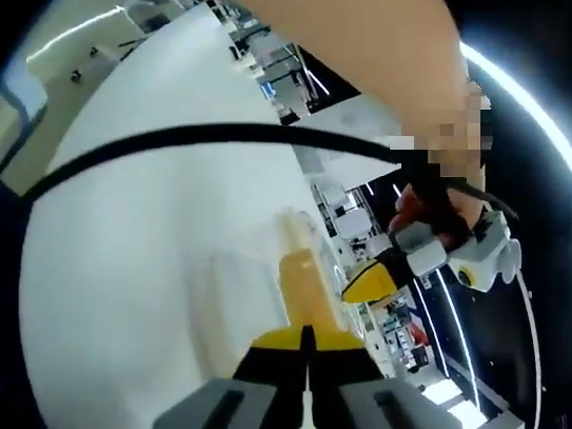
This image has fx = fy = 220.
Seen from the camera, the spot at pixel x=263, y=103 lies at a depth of 1.16 m.
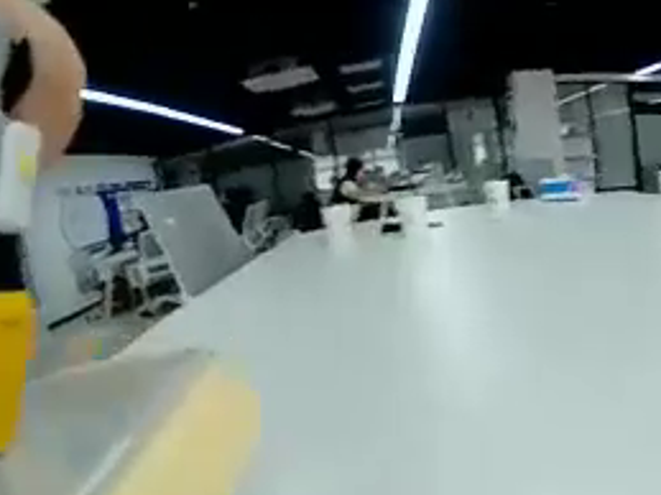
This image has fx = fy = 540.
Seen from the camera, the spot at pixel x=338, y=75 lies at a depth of 6.09 m.
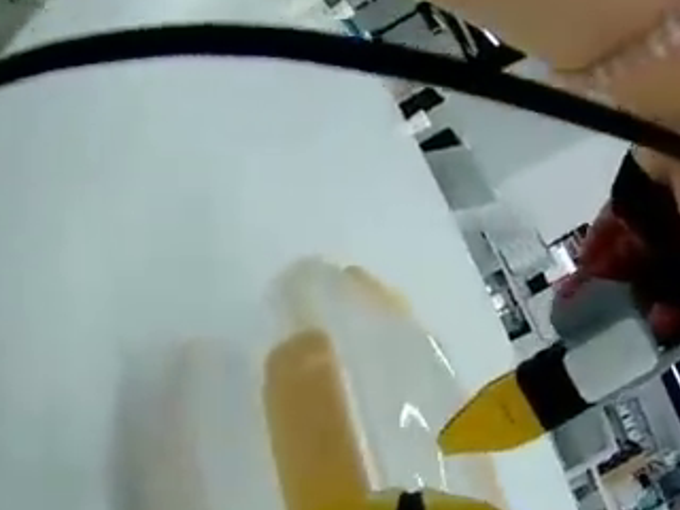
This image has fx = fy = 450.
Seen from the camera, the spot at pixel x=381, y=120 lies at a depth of 1.16 m.
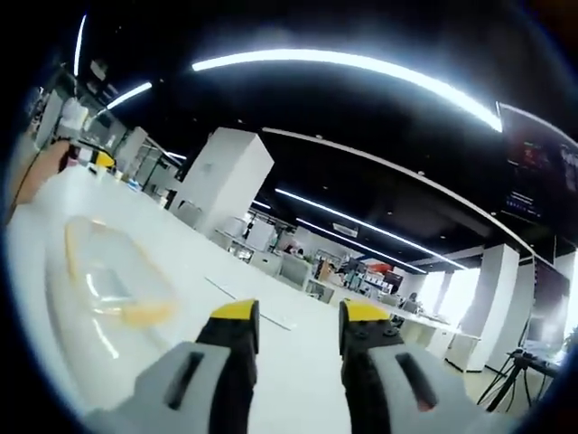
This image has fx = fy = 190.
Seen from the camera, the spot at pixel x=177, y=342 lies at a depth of 0.18 m.
